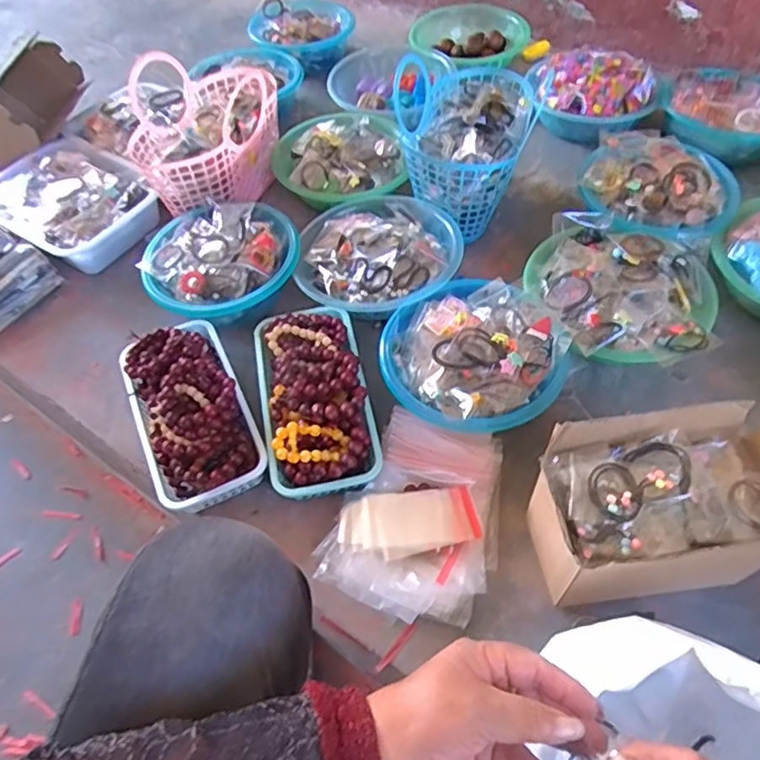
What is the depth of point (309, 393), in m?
0.696
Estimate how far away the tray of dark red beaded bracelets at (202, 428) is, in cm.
73.7
